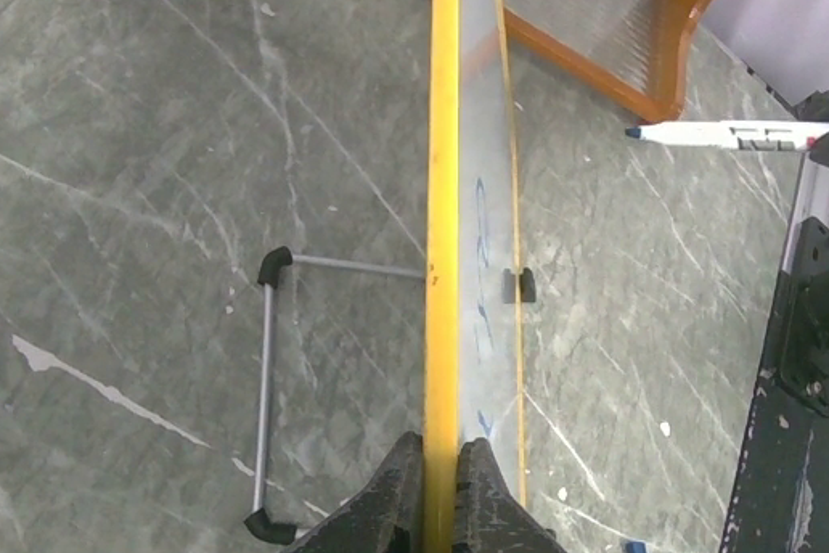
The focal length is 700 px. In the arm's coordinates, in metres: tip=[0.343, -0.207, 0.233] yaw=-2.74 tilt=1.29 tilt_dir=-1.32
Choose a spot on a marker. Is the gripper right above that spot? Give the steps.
Marker: pixel (736, 135)
Where the gripper would land: (247, 551)
Error right in the picture ≈ 0.106 m
Error up in the picture ≈ 0.124 m
Picture right, in the arm's axes = (cos(yaw), sin(yaw)) = (cos(-2.74), sin(-2.74)) = (-0.920, -0.391)
Picture up, in the arm's axes = (-sin(yaw), cos(yaw)) = (0.391, -0.920)
Move = error right × picture right + error up × picture up = 0.106 × (-0.920, -0.391) + 0.124 × (0.391, -0.920) = (-0.049, -0.156) m
Goal = tip + move = (0.343, -0.207) + (-0.049, -0.156) = (0.294, -0.363) m
Length of the move = √((-0.049)² + (-0.156)²) = 0.164 m
Lined up (within 0.02 m)? 0.164 ≥ 0.02, so no
